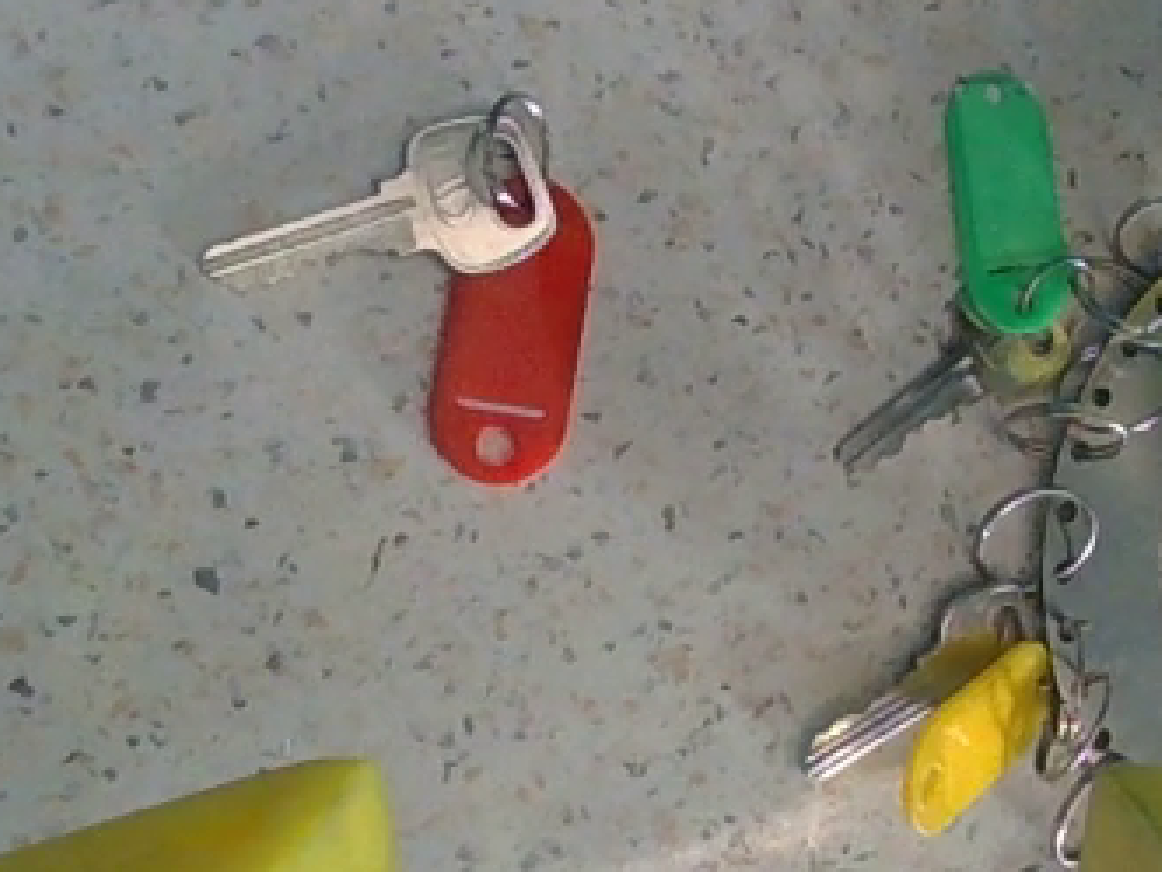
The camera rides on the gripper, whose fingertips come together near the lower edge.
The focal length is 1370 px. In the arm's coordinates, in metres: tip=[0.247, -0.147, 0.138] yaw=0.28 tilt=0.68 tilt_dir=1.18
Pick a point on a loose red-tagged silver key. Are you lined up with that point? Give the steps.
Loose red-tagged silver key: at (512, 330)
Where the gripper would land if lowered straight down: (370, 587)
Gap right in the image: about 0.021 m
Gap up in the image: about 0.039 m
Image right, in the arm's axes = (cos(yaw), sin(yaw)) = (cos(0.28), sin(0.28)) = (0.961, 0.276)
Image up, in the arm's axes = (-sin(yaw), cos(yaw)) = (-0.276, 0.961)
Move = gap right * image right + gap up * image up = 0.021 * (0.961, 0.276) + 0.039 * (-0.276, 0.961) = (0.009, 0.043) m
New position = tip + move = (0.247, -0.147) + (0.009, 0.043) = (0.256, -0.104) m
Distance to move = sqrt(0.009^2 + 0.043^2) = 0.044 m
Lined up (within 0.02 m)? 0.044 >= 0.02, so no
